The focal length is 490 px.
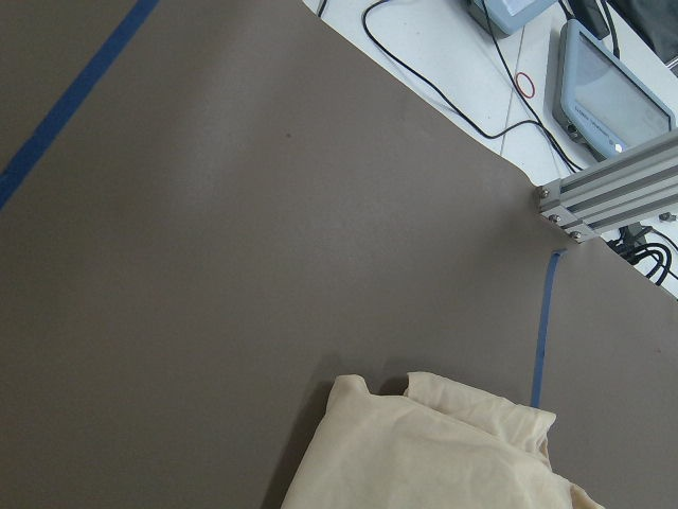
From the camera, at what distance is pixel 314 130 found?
365mm

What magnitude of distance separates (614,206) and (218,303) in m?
0.36

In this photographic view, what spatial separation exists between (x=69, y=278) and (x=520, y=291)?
0.35 m

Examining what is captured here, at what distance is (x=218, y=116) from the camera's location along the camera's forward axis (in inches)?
12.84

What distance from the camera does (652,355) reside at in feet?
1.71

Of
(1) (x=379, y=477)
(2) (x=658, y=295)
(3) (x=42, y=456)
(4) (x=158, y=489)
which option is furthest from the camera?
(2) (x=658, y=295)

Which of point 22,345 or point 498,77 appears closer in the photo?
point 22,345

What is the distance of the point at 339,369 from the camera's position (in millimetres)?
326

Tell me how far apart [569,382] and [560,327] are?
0.05 metres

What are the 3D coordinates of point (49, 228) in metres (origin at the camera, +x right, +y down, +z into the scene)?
(-0.151, -0.015, 0.255)

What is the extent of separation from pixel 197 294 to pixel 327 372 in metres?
0.10

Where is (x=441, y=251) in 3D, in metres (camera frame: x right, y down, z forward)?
(0.082, -0.005, 0.400)

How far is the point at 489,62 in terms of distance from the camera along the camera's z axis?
0.70 meters

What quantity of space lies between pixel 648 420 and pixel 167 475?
462 mm

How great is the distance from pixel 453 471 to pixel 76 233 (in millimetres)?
271

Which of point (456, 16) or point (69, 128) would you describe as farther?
point (456, 16)

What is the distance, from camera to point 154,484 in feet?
0.82

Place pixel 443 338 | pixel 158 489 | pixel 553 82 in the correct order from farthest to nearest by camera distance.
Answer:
1. pixel 553 82
2. pixel 443 338
3. pixel 158 489

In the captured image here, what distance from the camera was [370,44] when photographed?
0.58 metres

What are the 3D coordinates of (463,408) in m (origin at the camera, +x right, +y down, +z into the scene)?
(0.086, 0.105, 0.342)

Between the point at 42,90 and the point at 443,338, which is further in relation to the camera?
the point at 443,338

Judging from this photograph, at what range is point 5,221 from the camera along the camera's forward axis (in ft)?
0.81

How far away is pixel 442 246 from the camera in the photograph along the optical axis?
402 millimetres
